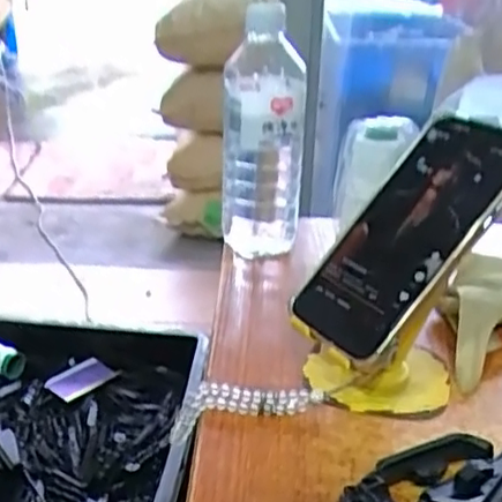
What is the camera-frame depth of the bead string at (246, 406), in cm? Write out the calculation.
Opposite edges: (169, 434), (324, 393)
True size parallel to the image plane ≈ 10.0 cm
Apparent size = √((324 - 169)² + (434 - 393)²) = 160 px
Focal length ≈ 720 px
Depth = focal length · true size / apparent size = 720 · 10.0 / 160 = 45.0 cm
